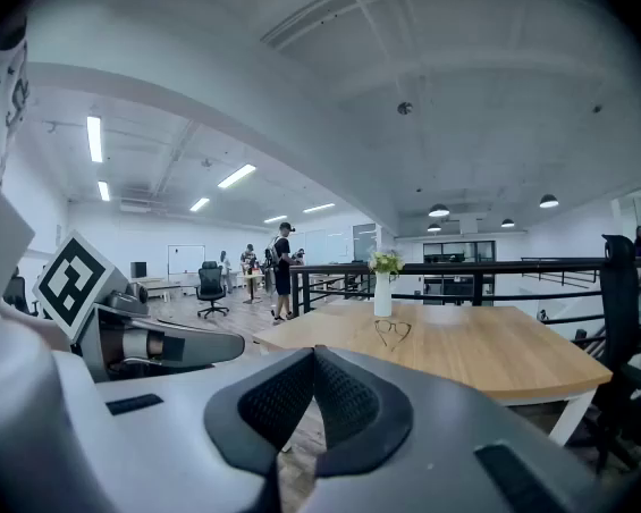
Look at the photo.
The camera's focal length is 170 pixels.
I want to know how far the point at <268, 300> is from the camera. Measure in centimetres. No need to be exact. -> 452 centimetres
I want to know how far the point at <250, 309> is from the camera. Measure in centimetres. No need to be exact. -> 361 centimetres
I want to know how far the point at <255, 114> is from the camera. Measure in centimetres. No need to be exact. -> 122 centimetres
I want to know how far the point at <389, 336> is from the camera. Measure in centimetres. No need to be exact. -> 60 centimetres
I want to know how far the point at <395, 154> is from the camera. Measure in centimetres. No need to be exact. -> 316 centimetres
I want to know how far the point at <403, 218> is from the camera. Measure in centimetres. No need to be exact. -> 591 centimetres
